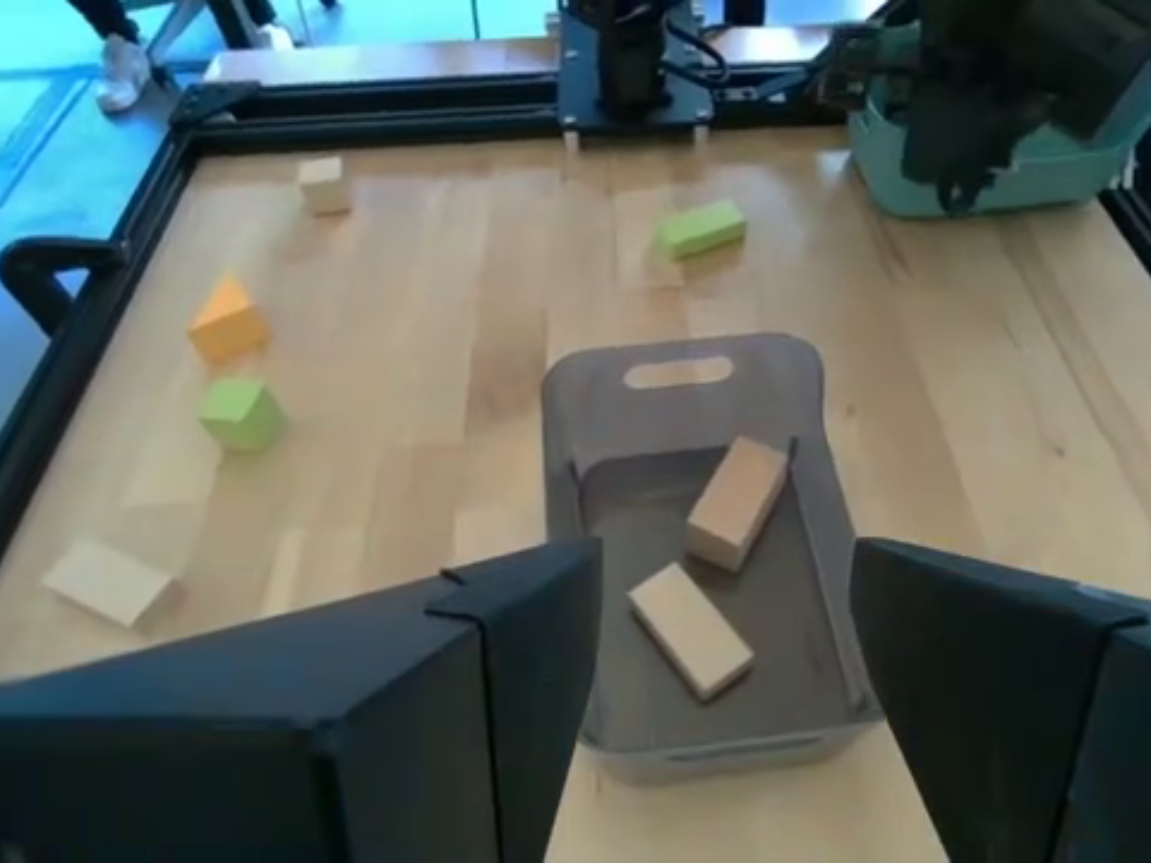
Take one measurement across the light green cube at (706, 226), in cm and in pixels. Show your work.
Real size ≈ 6.4 cm
Edges: (659, 242), (741, 215)
Size in pixels = sqrt((741 - 659)^2 + (242 - 215)^2) = 86 px
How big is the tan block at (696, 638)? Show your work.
Real size ≈ 6.3 cm
Edges: (650, 578), (731, 683)
Size in pixels = sqrt((731 - 650)^2 + (683 - 578)^2) = 133 px
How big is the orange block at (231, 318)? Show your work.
Real size ≈ 4.5 cm
Edges: (193, 344), (253, 304)
Size in pixels = sqrt((253 - 193)^2 + (344 - 304)^2) = 72 px
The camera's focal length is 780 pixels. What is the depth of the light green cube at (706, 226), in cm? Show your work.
Distance from the camera = focal length * real size / size in pixels = 780 * 6.4 / 86 = 58.0 cm
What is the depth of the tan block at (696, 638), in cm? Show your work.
Distance from the camera = focal length * real size / size in pixels = 780 * 6.3 / 133 = 36.9 cm
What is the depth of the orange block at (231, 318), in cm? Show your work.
Distance from the camera = focal length * real size / size in pixels = 780 * 4.5 / 72 = 48.8 cm
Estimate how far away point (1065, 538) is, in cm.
41.8
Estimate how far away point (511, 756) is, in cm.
6.9
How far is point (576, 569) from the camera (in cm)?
8.8
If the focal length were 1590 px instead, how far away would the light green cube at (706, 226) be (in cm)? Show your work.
Distance from the camera = focal length * real size / size in pixels = 1590 * 6.4 / 86 = 118.3 cm
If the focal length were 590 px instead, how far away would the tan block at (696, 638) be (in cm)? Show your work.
Distance from the camera = focal length * real size / size in pixels = 590 * 6.3 / 133 = 27.9 cm
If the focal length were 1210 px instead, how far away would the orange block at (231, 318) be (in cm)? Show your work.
Distance from the camera = focal length * real size / size in pixels = 1210 * 4.5 / 72 = 75.6 cm
